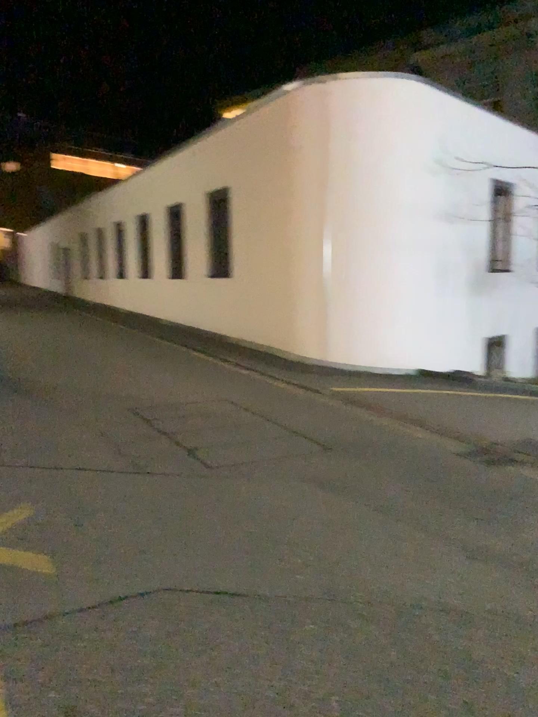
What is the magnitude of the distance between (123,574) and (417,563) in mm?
1548

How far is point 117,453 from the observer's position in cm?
482

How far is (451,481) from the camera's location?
4.44 meters

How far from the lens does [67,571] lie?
303 cm

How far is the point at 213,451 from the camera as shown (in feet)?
16.4

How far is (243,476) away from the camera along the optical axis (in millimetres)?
4465

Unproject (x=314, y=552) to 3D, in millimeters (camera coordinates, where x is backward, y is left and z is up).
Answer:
(-3311, -255, -1115)

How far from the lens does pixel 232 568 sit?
310 centimetres

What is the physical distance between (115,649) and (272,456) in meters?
2.61

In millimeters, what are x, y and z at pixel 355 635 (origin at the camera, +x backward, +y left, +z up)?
(-2570, -379, -1227)

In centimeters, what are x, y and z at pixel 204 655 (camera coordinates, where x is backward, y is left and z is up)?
(-241, 26, -123)

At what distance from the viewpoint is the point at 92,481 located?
13.9 feet

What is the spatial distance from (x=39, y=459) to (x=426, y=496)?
9.59 feet

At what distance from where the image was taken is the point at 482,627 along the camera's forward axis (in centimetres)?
266

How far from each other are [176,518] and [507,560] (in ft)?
6.32

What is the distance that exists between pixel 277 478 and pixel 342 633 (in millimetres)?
1884

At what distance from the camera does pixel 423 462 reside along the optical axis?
488 cm
